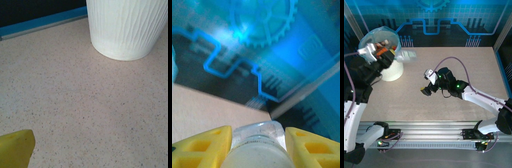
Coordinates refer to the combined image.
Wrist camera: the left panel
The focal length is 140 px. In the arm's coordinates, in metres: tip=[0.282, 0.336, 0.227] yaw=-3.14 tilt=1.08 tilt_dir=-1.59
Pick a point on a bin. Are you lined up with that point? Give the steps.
Bin: pixel (127, 28)
Where the gripper would land, going straight down: (97, 165)
Error right in the image ≈ 0.067 m
Error up in the image ≈ 0.270 m
Image right, in the arm's axes = (cos(yaw), sin(yaw)) = (cos(-3.14), sin(-3.14)) = (-1.000, -0.002)
Image up, in the arm's axes = (-sin(yaw), cos(yaw)) = (0.002, -1.000)
Move = error right · image right + error up · image up = 0.067 · (-1.000, -0.002) + 0.270 · (0.002, -1.000) = (-0.066, -0.270) m
New position = tip + move = (0.282, 0.336) + (-0.066, -0.270) = (0.216, 0.066) m
Length of the move = √((-0.066)² + (-0.270)²) = 0.278 m
Lined up (within 0.02 m)? 0.278 ≥ 0.02, so no
